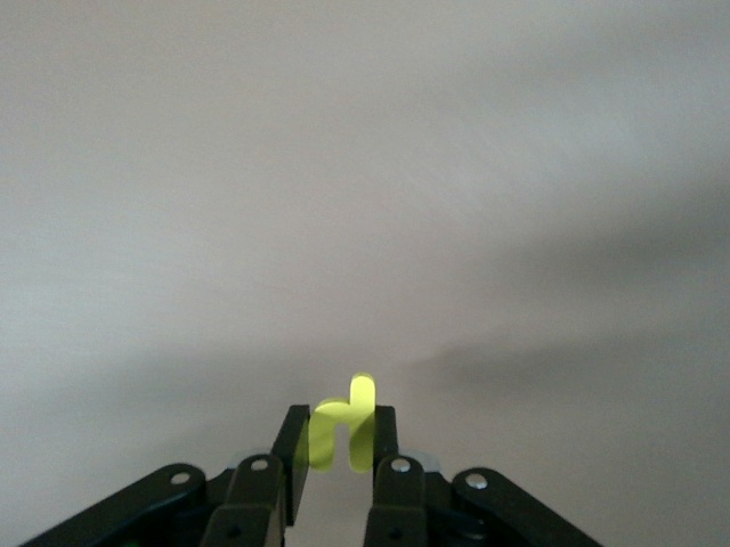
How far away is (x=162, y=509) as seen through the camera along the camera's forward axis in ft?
0.325

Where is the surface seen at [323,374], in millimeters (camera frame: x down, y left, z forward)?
(52, 25, 241)

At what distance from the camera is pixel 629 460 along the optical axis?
240 mm

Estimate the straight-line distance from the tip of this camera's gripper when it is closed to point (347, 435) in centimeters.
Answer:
8.0

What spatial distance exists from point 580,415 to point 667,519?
0.075 m

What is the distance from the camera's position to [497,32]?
9.24 inches

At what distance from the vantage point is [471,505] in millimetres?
103

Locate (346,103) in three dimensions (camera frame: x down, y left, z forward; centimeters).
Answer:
(-9.4, 1.2, 23.7)

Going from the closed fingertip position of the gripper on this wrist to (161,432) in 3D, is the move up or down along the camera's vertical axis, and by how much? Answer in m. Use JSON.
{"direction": "down", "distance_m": 0.023}

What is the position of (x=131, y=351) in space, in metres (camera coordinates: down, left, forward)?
(0.041, 0.131, 0.243)

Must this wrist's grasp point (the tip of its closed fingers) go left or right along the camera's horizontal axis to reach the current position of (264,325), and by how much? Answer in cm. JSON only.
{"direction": "left", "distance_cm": 4.7}

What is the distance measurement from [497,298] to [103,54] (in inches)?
9.93

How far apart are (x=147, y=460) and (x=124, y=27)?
0.238 m

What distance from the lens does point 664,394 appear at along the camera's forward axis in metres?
0.239

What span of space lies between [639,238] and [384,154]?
145 mm

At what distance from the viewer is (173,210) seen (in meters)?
0.240

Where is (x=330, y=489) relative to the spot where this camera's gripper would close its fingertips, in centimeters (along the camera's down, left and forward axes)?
(5.4, 1.1, 7.9)

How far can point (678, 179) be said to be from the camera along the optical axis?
0.772ft

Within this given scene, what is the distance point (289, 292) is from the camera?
9.47 inches

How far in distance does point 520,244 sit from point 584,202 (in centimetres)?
4.1

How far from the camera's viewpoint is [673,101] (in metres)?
0.234

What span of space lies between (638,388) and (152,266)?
0.274m
